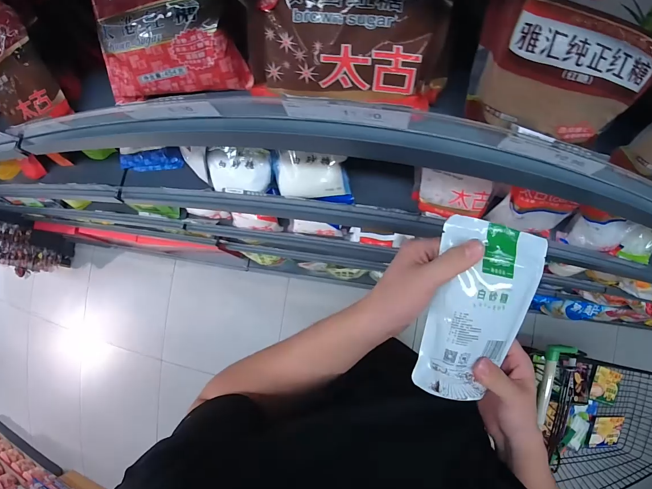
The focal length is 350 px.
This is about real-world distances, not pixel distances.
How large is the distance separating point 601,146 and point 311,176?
0.395 metres

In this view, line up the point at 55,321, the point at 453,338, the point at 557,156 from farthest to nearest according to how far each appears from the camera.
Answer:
the point at 55,321 → the point at 453,338 → the point at 557,156

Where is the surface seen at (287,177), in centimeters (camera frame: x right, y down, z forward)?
(-5.9, -10.4, 52.9)

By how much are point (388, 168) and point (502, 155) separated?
0.844 feet

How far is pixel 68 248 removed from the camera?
5.605 feet

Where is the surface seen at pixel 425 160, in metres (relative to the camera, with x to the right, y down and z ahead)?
(0.091, -0.079, 0.308)

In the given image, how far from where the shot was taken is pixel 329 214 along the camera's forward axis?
1.808 ft

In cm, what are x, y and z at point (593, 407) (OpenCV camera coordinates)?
(103.9, 59.9, 93.5)

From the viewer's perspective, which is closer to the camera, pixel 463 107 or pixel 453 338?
pixel 463 107

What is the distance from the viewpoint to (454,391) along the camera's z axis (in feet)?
1.053

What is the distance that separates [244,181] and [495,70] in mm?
414

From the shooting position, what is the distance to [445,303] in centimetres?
31.7

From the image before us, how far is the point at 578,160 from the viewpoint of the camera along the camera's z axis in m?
0.236

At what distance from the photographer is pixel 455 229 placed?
1.025 ft

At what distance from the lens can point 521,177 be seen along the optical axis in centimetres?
29.0

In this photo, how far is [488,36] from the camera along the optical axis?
6.97 inches

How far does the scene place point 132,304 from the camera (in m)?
1.674

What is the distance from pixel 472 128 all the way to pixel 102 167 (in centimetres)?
69.8

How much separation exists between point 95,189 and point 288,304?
112.7cm

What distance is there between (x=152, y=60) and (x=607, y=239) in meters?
0.671

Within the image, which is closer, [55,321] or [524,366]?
[524,366]

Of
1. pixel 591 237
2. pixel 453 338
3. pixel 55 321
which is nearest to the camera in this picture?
pixel 453 338

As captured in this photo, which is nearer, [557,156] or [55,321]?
[557,156]
